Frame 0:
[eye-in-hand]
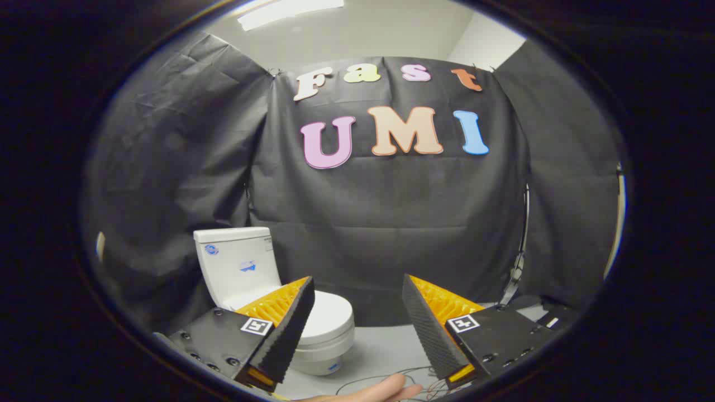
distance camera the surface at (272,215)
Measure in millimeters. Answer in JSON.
{"estimate_mm": 912}
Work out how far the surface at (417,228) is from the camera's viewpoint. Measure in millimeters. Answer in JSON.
{"estimate_mm": 784}
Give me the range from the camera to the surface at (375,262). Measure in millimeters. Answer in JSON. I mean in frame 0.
{"estimate_mm": 815}
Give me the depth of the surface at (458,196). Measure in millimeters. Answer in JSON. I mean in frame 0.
{"estimate_mm": 756}
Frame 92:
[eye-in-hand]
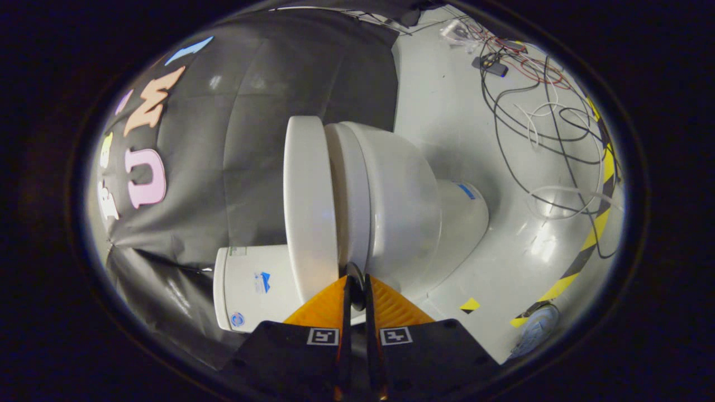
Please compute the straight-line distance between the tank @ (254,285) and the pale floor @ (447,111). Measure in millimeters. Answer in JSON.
{"estimate_mm": 816}
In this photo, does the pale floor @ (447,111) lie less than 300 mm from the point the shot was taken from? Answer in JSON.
{"estimate": false}
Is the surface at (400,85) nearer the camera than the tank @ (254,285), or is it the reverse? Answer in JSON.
{"estimate": "tank @ (254,285)"}
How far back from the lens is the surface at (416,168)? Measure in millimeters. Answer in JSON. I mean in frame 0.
{"estimate_mm": 782}
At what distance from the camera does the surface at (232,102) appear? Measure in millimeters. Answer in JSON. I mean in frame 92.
{"estimate_mm": 402}
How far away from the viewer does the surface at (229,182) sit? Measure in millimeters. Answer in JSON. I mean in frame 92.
{"estimate_mm": 546}
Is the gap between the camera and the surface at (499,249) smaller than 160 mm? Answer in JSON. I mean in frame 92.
{"estimate": false}
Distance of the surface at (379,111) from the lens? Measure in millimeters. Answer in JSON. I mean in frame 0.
{"estimate_mm": 786}
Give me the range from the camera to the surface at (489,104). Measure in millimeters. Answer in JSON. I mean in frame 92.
{"estimate_mm": 318}
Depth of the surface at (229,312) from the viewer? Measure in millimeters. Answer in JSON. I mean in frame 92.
{"estimate_mm": 296}
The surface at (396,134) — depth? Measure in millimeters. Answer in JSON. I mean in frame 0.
{"estimate_mm": 781}
